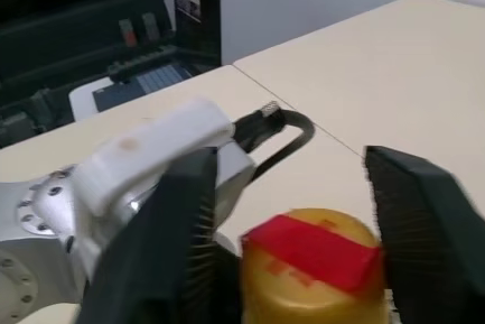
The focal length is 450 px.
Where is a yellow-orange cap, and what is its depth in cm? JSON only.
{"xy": [315, 308], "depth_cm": 7.8}
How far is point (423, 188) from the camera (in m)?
0.08
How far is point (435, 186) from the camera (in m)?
0.08
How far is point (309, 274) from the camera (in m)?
0.08
